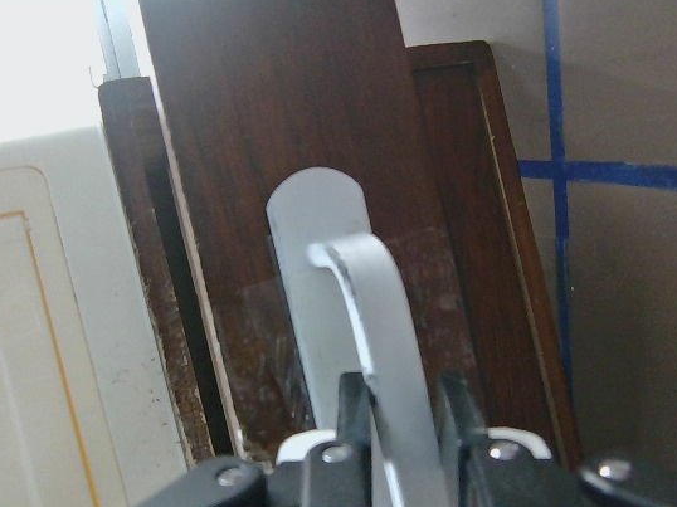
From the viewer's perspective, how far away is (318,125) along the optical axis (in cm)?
18.2

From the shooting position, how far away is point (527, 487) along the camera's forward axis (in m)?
0.096

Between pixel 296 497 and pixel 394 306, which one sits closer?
pixel 296 497

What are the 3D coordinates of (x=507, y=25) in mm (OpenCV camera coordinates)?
(89, -119, 305)

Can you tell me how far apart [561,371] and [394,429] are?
213 mm

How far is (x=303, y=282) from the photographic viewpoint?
0.174 metres

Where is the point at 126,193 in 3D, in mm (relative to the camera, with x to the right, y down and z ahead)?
(-93, -27, 263)

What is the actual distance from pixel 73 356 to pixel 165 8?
15.8 centimetres

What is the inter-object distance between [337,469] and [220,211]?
9.4cm

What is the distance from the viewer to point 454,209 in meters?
0.310

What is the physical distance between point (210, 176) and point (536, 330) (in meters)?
0.215

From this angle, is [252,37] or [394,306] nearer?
[394,306]

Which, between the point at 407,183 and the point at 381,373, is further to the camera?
the point at 407,183

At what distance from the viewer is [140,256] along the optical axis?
0.263 m

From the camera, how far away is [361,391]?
140 mm

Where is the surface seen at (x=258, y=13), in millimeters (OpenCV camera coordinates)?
(-24, -72, 176)

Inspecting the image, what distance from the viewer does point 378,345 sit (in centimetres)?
14.3

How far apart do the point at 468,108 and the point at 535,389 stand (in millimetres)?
157

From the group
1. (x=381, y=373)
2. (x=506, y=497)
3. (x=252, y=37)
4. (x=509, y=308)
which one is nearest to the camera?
(x=506, y=497)

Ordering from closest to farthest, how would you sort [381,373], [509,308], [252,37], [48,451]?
[381,373]
[252,37]
[48,451]
[509,308]

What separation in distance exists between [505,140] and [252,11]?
18.6cm

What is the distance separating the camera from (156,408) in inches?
10.47

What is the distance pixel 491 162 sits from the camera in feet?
1.041
